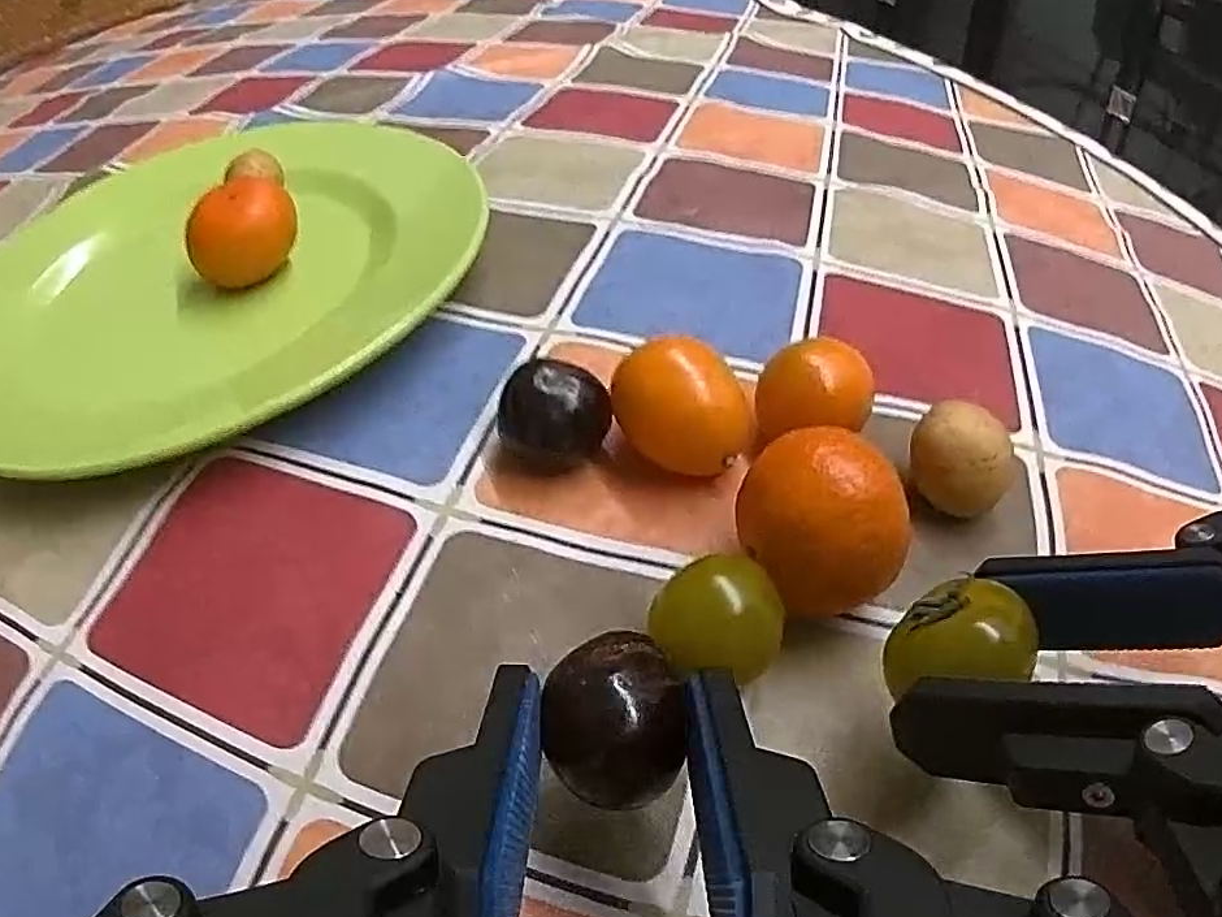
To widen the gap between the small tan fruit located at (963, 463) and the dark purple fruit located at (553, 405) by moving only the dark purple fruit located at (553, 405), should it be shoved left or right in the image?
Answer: left
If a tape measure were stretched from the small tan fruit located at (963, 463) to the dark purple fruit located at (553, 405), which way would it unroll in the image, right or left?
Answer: left
